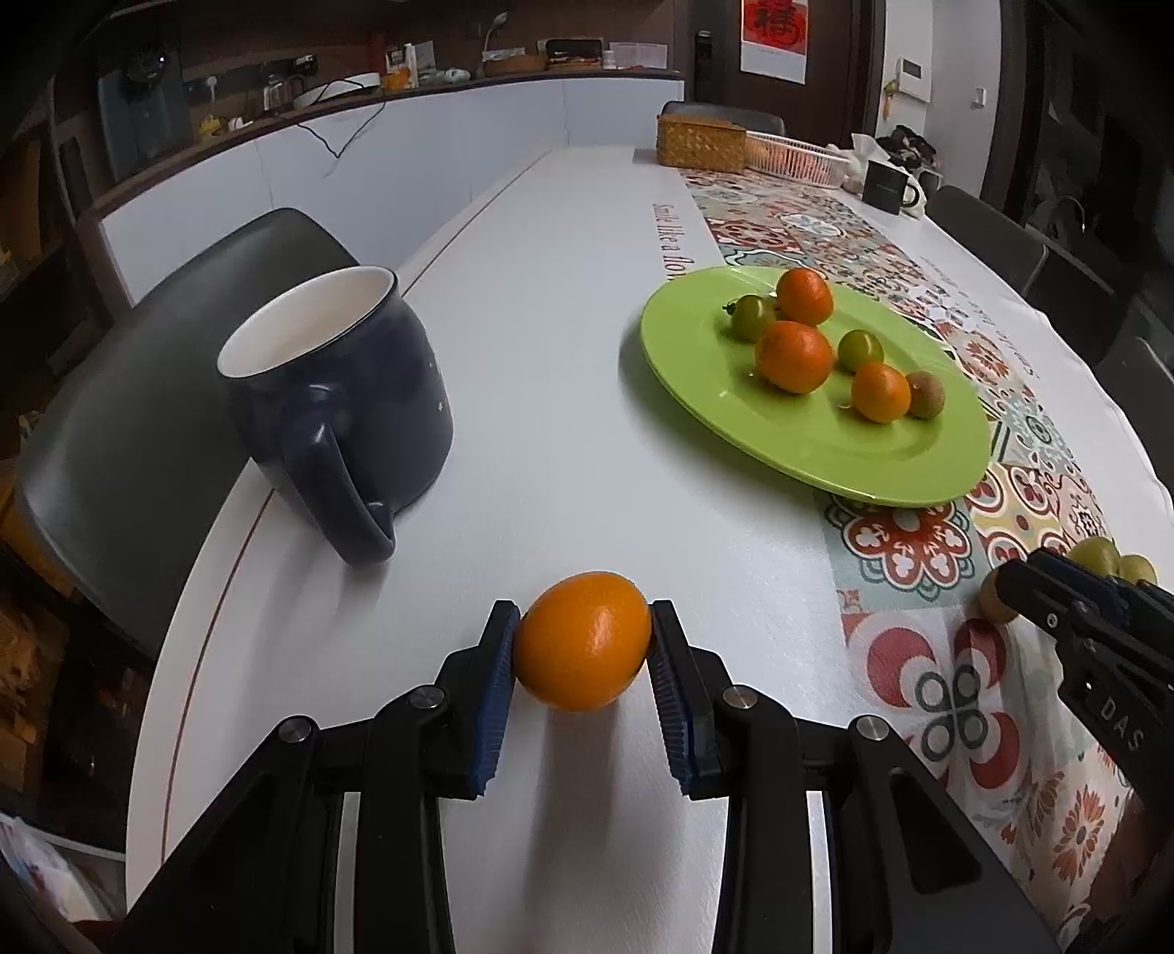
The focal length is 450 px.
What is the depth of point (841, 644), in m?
0.139
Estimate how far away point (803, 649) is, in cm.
13.9
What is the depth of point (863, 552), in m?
0.161
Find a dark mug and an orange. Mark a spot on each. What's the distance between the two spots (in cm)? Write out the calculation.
Dark mug: pixel (336, 389), depth ~ 12.5 cm
Orange: pixel (580, 643), depth ~ 9.0 cm
Gap in the image plane ~ 10.1 cm
Depth gap = 12.5 - 9.0 = 3.5 cm
Straight-line distance = sqrt(gap in the image plane**2 + depth gap**2) = sqrt(10.1**2 + 3.5**2) = 10.7 cm
